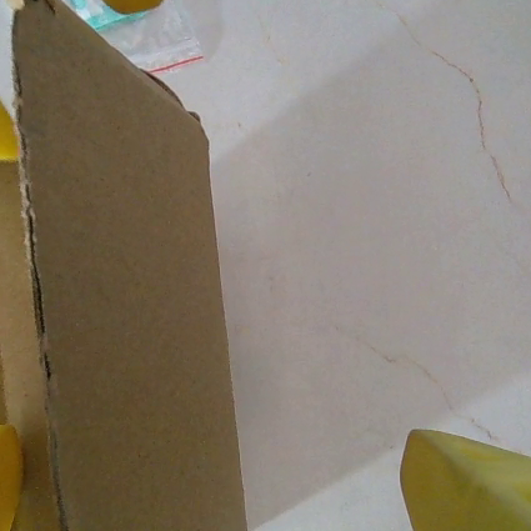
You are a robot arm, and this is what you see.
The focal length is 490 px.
Up or down relative to the camera picture to get the arm pointing at the cardboard seen at (x=94, y=282)?
up
what sideways move puts the gripper in line with the cardboard seen at (x=94, y=282), in mm?
left by 18 mm
